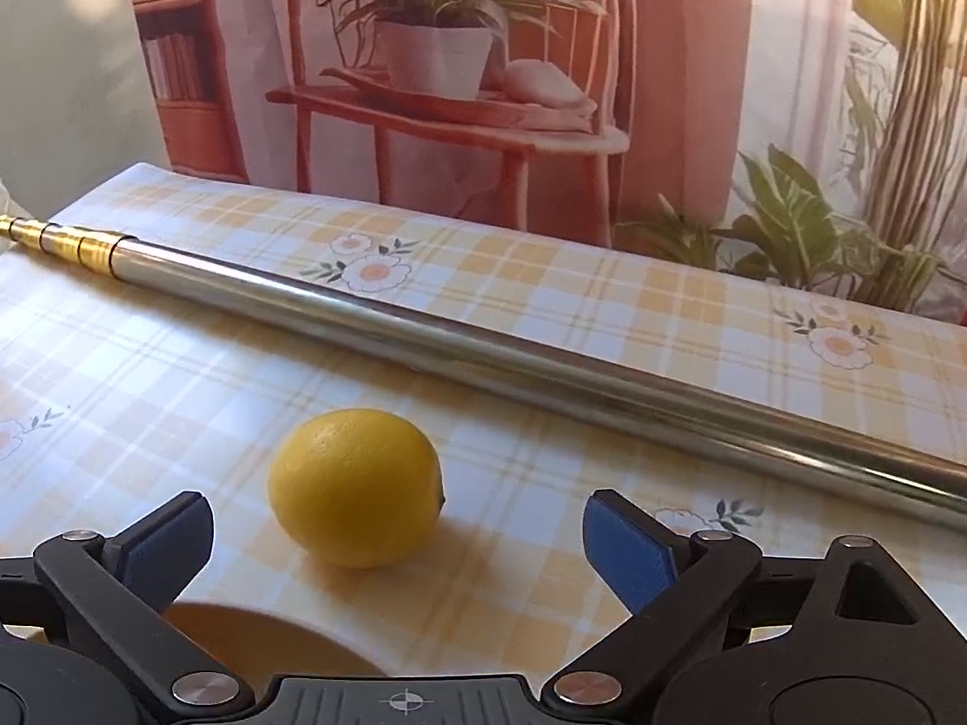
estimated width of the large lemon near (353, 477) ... 0.06 m
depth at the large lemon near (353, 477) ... 0.20 m
